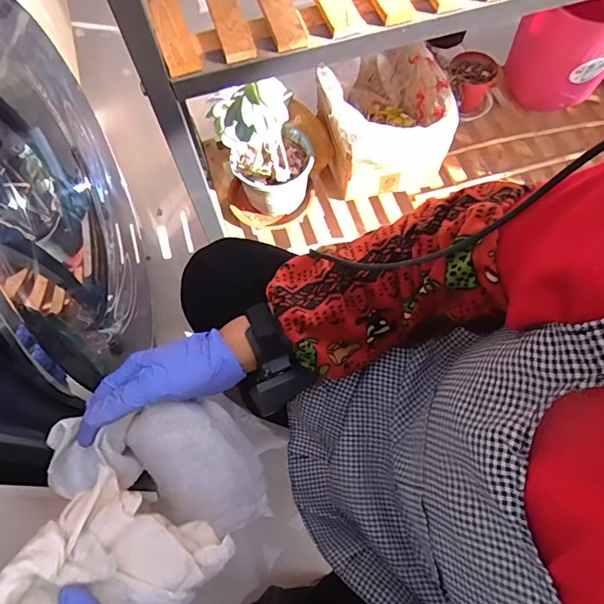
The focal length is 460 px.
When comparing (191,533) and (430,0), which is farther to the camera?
(430,0)

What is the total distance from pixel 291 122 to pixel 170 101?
0.524 meters

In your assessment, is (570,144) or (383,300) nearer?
(383,300)

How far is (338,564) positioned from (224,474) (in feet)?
0.480

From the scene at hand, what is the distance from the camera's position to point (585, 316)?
0.226 metres

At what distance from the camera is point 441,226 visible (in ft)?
1.231

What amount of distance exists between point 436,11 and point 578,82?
664mm

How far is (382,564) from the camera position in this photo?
436 millimetres

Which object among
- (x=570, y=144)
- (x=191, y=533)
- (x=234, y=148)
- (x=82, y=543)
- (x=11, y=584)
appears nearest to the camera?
(x=11, y=584)

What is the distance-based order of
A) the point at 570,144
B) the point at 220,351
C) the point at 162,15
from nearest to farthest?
1. the point at 220,351
2. the point at 162,15
3. the point at 570,144

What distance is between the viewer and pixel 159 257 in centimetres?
107.0

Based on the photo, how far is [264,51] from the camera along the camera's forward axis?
1.421 ft

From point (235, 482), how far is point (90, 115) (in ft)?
1.984

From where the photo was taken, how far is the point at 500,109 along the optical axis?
1.028m

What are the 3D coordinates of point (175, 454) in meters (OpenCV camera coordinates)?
(-0.118, 0.141, 0.425)

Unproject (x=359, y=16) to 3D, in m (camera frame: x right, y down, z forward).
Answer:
(0.055, -0.272, 0.437)

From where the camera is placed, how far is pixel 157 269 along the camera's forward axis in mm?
1050

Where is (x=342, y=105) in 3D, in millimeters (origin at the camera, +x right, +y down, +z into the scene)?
(71, -347, 809)

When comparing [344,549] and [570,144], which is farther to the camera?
[570,144]

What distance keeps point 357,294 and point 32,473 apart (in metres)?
0.398

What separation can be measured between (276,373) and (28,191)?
1.684 ft

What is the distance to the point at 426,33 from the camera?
0.458m

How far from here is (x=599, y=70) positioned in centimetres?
90.9
